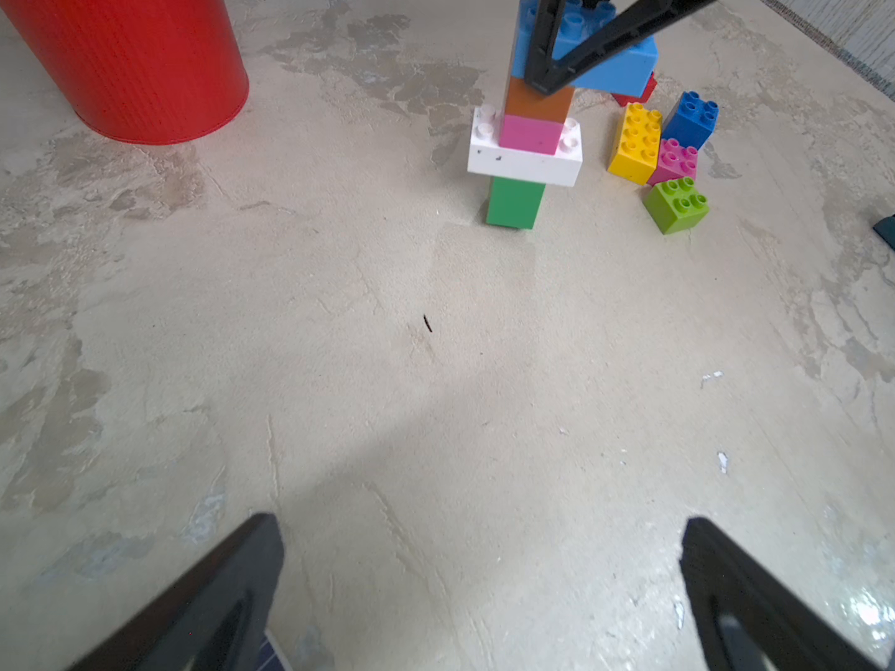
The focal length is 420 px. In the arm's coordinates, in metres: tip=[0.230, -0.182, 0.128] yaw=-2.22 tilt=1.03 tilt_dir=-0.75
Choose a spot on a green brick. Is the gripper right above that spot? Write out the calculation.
Green brick: pixel (514, 200)
Where the gripper would land: (446, 557)
Offset right in the image ≈ 0.030 m
Offset up in the image ≈ 0.184 m
Image right, in the arm's axes = (cos(yaw), sin(yaw)) = (cos(-2.22), sin(-2.22)) = (-0.605, -0.797)
Image up, in the arm's axes = (-sin(yaw), cos(yaw)) = (0.797, -0.605)
Move = offset right × image right + offset up × image up = 0.030 × (-0.605, -0.797) + 0.184 × (0.797, -0.605) = (0.128, -0.135) m
Target = tip + move = (0.230, -0.182) + (0.128, -0.135) = (0.358, -0.317) m
Length of the move = √(0.128² + (-0.135)²) = 0.186 m
Lined up (within 0.02 m)? 0.186 ≥ 0.02, so no
